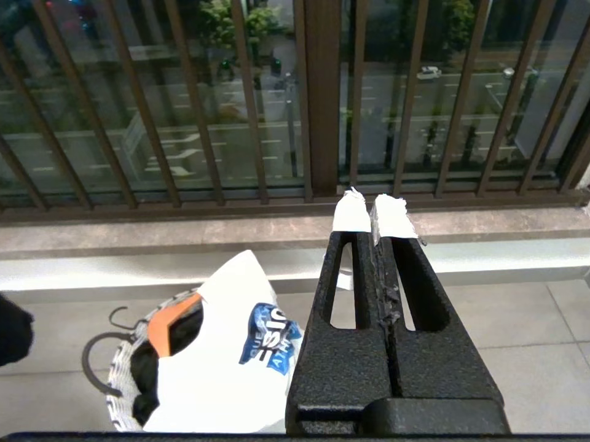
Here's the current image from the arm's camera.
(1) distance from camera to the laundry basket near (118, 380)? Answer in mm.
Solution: 844 mm or so.
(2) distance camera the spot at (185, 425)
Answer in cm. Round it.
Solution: The spot at (185, 425) sits about 75 cm away.
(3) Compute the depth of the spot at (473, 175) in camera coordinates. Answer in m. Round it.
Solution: About 1.10 m from the camera.
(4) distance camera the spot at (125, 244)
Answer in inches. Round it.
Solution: The camera is 45 in from the spot at (125, 244).
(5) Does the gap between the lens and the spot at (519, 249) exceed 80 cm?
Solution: yes
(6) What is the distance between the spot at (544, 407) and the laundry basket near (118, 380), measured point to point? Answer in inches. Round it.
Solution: Close to 40 in.
